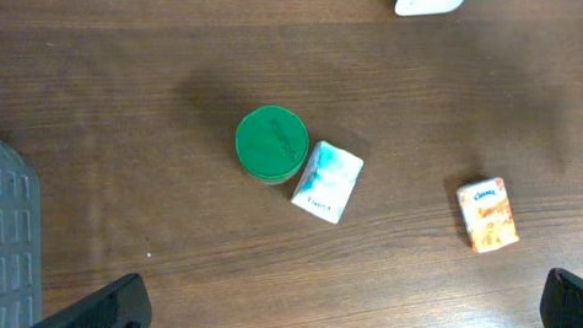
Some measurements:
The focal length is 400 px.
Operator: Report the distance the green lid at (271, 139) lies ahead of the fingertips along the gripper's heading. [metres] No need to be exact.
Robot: 0.26 m
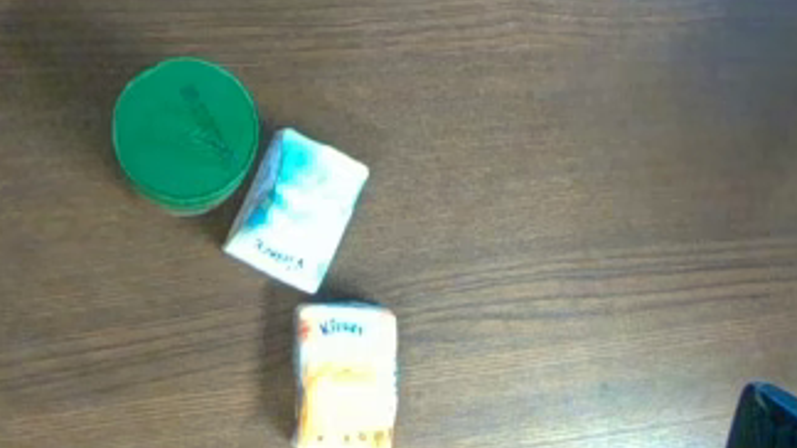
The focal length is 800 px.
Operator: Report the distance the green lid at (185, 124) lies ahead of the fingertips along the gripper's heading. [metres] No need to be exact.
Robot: 0.26 m
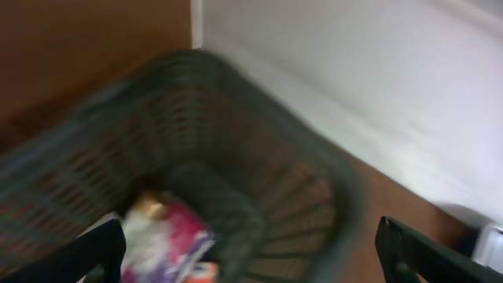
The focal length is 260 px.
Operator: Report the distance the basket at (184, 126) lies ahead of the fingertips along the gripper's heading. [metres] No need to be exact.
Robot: 0.32 m
